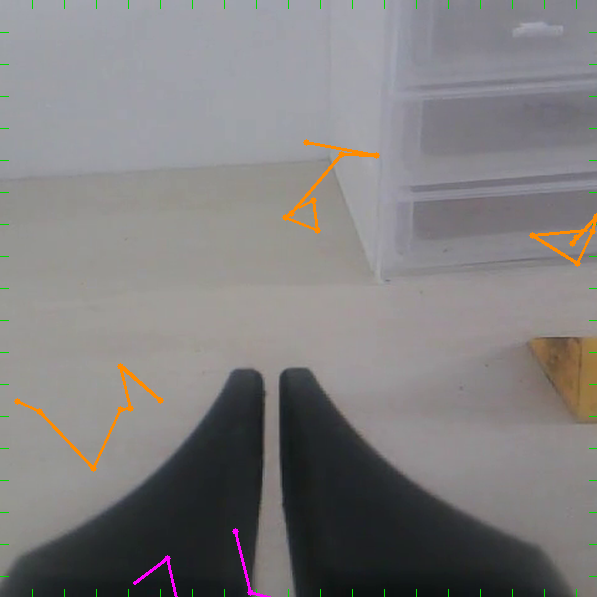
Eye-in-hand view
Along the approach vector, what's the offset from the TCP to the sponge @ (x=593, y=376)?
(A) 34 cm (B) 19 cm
B
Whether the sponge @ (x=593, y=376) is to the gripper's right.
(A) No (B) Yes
B
